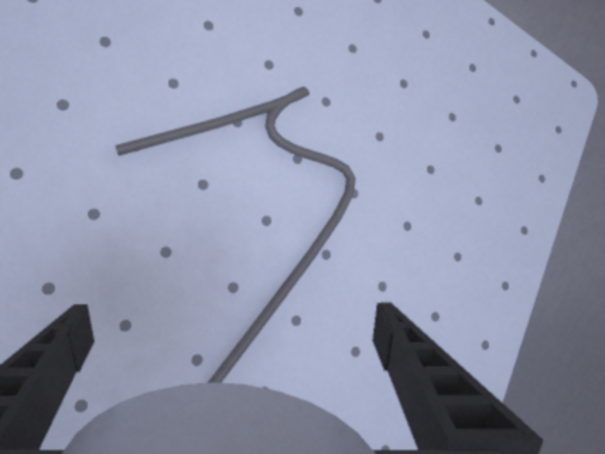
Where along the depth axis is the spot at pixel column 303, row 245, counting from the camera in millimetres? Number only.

279

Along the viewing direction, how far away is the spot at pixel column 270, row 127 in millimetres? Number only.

266

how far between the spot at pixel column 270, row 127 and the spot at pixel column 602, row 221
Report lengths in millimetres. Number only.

303

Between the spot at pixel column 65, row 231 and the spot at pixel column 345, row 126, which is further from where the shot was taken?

spot at pixel column 345, row 126

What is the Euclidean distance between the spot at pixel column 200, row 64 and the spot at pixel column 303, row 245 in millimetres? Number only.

137

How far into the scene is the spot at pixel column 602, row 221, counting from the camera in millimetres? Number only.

389

